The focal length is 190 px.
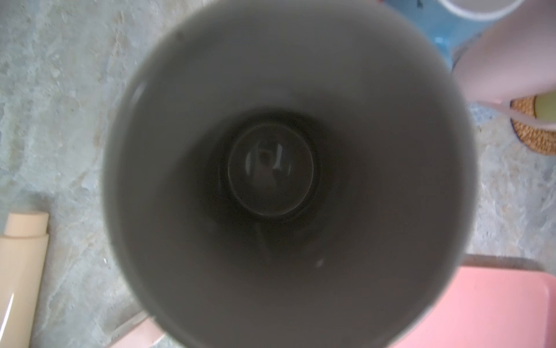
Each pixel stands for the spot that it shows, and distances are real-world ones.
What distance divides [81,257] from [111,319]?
2.71 inches

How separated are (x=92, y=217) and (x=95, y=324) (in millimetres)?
106

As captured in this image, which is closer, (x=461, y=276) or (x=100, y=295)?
(x=100, y=295)

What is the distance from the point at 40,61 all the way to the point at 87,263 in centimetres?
20.1

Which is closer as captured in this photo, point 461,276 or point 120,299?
point 120,299

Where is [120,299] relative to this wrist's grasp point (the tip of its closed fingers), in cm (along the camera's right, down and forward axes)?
(-16.0, 6.6, 11.1)

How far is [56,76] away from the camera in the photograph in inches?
7.92

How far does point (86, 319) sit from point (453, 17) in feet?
1.286

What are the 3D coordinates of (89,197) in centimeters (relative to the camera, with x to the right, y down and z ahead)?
(-19.0, 1.5, 20.4)

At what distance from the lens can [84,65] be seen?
20.3 centimetres

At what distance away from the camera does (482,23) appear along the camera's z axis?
0.406ft

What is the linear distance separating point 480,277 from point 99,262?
1.432ft

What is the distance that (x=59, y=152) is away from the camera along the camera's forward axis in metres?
0.201

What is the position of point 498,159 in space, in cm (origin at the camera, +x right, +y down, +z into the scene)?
(28.5, -2.6, 24.4)

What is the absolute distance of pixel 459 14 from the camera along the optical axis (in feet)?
0.390

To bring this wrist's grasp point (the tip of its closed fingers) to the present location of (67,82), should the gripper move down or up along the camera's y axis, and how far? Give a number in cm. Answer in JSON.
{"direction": "up", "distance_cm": 14.7}

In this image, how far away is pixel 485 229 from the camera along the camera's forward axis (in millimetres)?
240

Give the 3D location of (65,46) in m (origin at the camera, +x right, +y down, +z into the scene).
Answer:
(-0.213, -0.132, 0.202)

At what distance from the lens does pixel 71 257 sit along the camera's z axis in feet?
0.662

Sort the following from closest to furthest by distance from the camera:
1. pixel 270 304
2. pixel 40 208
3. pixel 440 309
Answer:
pixel 270 304 < pixel 40 208 < pixel 440 309

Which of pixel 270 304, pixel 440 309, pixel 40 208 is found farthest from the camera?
pixel 440 309

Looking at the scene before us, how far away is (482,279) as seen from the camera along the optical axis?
235 millimetres

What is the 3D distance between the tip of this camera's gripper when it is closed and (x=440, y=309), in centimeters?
26.1

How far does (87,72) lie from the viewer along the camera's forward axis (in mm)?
204

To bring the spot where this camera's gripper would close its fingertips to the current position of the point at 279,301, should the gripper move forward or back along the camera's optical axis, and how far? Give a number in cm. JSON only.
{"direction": "back", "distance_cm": 3.6}

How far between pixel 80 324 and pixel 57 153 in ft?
0.555

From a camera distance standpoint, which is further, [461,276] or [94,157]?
[461,276]
